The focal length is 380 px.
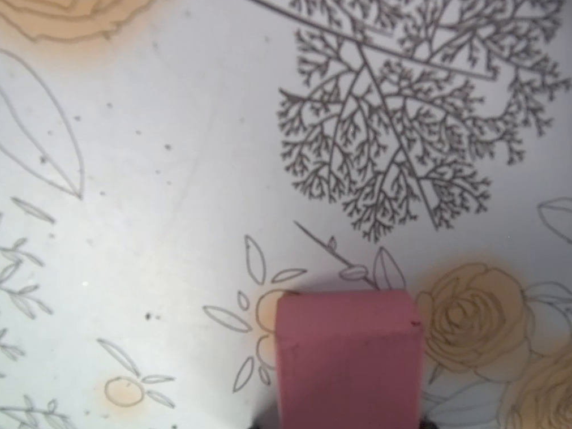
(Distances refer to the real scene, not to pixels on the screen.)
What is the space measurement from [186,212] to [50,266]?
0.031 meters

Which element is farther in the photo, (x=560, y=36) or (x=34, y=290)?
(x=34, y=290)

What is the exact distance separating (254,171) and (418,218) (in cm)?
3.5

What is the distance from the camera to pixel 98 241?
3.28 inches

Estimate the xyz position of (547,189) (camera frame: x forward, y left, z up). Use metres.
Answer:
(0.074, -0.055, 0.005)

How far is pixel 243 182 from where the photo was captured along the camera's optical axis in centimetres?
7.8

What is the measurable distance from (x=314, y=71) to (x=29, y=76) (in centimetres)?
5.0

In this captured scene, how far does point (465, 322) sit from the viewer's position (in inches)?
3.30

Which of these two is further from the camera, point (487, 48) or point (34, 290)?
point (34, 290)

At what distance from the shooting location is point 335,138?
0.242 ft

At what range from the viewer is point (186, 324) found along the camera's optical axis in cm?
8.8

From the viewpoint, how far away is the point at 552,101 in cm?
6.8

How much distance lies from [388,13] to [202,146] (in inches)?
1.61

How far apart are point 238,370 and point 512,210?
0.231 ft

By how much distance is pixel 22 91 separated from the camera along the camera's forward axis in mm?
75

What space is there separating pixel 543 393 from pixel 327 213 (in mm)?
73

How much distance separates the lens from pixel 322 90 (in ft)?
0.234

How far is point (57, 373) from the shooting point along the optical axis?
9.4 cm

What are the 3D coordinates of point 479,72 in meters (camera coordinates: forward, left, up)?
(0.068, -0.037, 0.025)

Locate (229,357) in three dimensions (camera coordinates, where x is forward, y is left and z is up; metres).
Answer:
(0.090, 0.012, -0.031)
